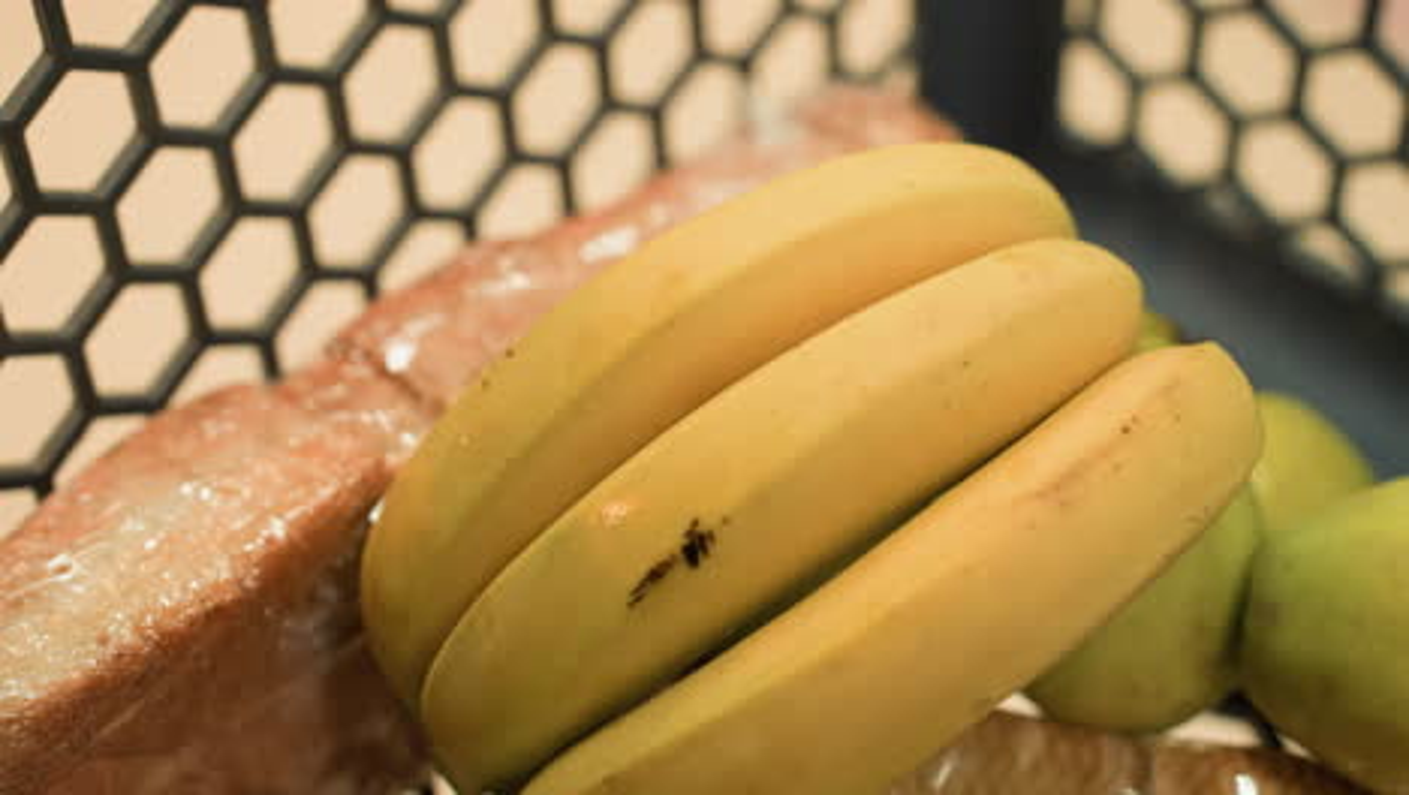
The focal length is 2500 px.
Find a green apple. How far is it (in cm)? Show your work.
Position in the image: (1163, 639)
Edge pixels: (1082, 724), (1259, 516)
Span in the image = √((1259 − 1082)² + (724 − 516)²) = 273 px
True span ≈ 6.2 cm
Depth = focal length × true span ÷ span in the image = 2500 × 6.2 ÷ 273 = 56.8 cm
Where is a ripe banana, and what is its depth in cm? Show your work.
Position in the image: (669, 362)
Edge pixels: (362, 573), (995, 152)
Span in the image = √((995 − 362)² + (573 − 152)²) = 760 px
True span ≈ 15.7 cm
Depth = focal length × true span ÷ span in the image = 2500 × 15.7 ÷ 760 = 51.6 cm
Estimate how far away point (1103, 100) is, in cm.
75.4
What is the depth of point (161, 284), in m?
0.614
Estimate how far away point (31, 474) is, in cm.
60.5
